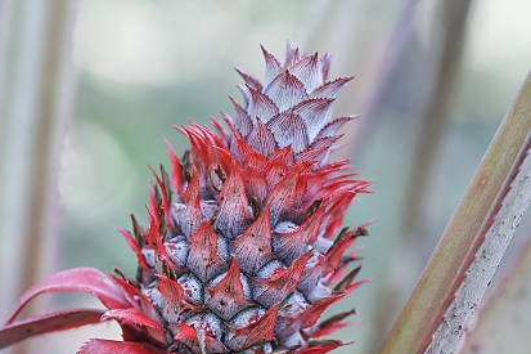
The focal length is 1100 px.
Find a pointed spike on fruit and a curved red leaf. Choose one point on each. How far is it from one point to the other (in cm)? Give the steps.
Pointed spike on fruit: at (255, 243), depth ~ 35.7 cm
Curved red leaf: at (76, 285), depth ~ 36.7 cm
Gap in the image plane ~ 6.0 cm
Depth gap = 36.7 - 35.7 = 1.0 cm
Distance = sqrt(gap in the image plane**2 + depth gap**2) = sqrt(6.0**2 + 1.0**2) = 6.1 cm
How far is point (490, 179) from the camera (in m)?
0.336
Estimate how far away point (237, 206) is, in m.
0.359
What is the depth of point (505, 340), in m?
0.289
